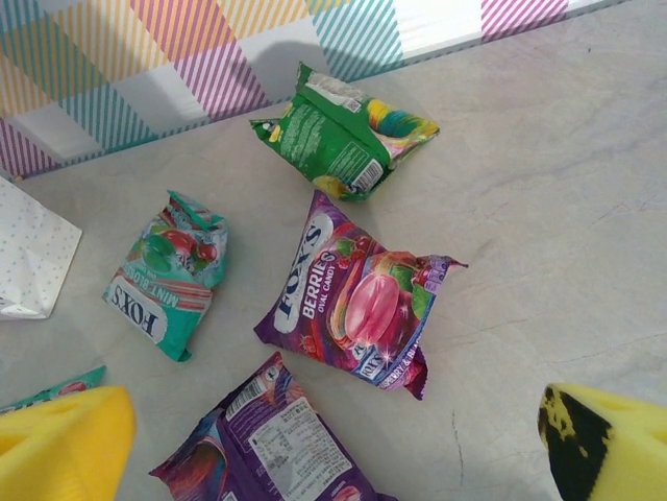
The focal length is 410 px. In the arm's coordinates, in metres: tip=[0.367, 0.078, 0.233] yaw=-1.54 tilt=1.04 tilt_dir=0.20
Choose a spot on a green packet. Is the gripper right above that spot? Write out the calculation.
Green packet: at (344, 130)
Spot straight below the gripper: (427, 471)
Error right in the image ≈ -0.031 m
Error up in the image ≈ 0.268 m
Image right, in the arm's axes = (cos(yaw), sin(yaw)) = (cos(-1.54), sin(-1.54)) = (0.031, -1.000)
Image up, in the arm's axes = (-sin(yaw), cos(yaw)) = (1.000, 0.031)
Move = error right × image right + error up × image up = -0.031 × (0.031, -1.000) + 0.268 × (1.000, 0.031) = (0.267, 0.039) m
New position = tip + move = (0.367, 0.078) + (0.267, 0.039) = (0.634, 0.117) m
Distance to move = √(0.267² + 0.039²) = 0.270 m
Lined up (within 0.02 m)? 0.270 ≥ 0.02, so no
